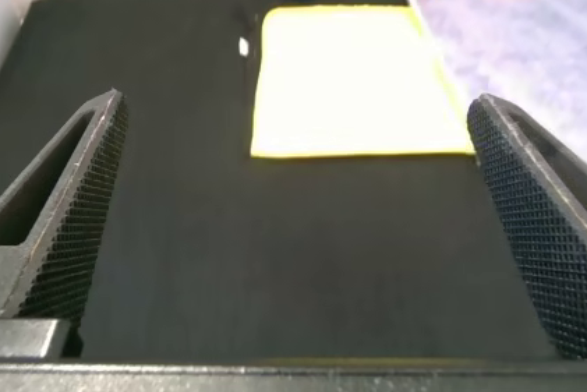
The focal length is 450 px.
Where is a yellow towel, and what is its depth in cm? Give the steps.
Position in the image: (356, 83)
Opposite edges: (257, 82), (446, 78)
Size in pixels = √((446 - 257)² + (82 - 78)²) = 189 px
Physical size ≈ 22.6 cm
Distance from the camera = focal length · physical size / size in pixels = 450 · 22.6 / 189 = 53.8 cm
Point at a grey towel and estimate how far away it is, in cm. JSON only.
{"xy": [580, 59], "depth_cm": 56.7}
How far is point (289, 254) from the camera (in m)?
0.390
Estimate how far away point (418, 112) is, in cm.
49.8
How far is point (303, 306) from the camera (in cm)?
35.7
